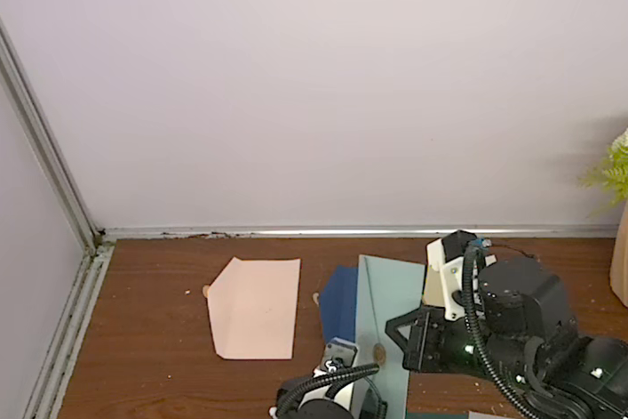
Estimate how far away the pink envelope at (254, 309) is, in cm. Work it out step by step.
Real size ~ 15.4 cm
Edges: (209, 309), (298, 309)
Size in the image = 298 - 209 = 89 px
Focal length ~ 640 px
Distance from the camera = focal length * real size / size in the image = 640 * 15.4 / 89 = 110.7 cm
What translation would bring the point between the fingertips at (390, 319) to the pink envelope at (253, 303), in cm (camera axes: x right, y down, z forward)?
-22.0, -1.0, 40.1
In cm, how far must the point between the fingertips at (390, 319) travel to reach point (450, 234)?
12.6
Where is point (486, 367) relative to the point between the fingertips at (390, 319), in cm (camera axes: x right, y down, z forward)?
7.3, 3.2, -18.2
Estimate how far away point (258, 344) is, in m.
1.075
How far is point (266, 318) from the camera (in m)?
1.111
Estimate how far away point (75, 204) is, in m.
1.182
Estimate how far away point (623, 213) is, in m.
1.055
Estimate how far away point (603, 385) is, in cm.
51.5
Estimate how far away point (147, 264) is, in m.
1.213
